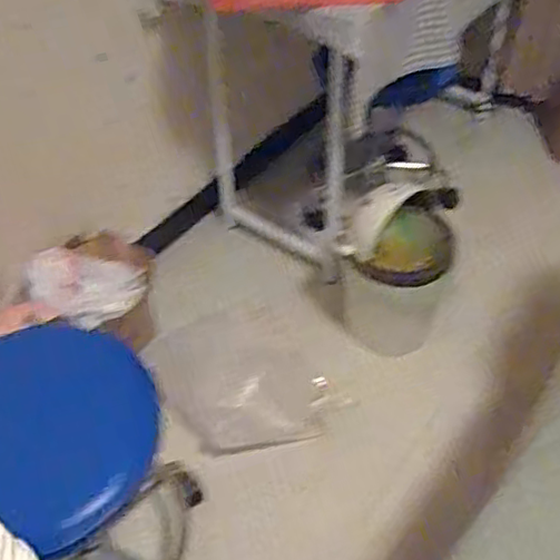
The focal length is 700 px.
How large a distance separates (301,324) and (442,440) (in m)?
0.432

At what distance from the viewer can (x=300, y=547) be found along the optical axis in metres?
1.357

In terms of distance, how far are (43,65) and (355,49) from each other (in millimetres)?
615

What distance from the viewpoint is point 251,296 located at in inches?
67.95

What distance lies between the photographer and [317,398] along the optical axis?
4.986 ft

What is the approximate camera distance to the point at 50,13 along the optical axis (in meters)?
1.270

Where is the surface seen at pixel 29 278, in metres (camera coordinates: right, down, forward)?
(-0.487, -0.003, 1.374)

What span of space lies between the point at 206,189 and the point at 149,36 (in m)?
0.542

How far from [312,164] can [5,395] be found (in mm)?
1192

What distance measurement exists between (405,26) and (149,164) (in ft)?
2.311

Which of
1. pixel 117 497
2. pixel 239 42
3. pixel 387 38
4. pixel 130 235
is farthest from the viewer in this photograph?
pixel 130 235

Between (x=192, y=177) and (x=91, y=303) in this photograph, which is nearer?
(x=91, y=303)

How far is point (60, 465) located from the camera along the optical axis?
906mm

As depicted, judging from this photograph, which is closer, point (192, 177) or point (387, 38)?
point (387, 38)

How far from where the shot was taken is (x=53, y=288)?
1398 millimetres

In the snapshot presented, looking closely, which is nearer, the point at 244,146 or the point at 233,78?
the point at 233,78

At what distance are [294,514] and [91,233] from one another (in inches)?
30.10

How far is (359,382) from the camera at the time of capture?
155.0cm

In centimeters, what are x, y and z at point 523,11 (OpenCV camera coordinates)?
(72.7, -80.0, 204.2)

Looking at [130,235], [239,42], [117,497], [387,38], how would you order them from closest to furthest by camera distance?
1. [117,497]
2. [387,38]
3. [239,42]
4. [130,235]

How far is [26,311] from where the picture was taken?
4.554 ft

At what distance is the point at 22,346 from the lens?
3.338 feet

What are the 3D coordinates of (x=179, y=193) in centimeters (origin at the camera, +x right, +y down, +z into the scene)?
(-26.1, -22.7, 182.2)
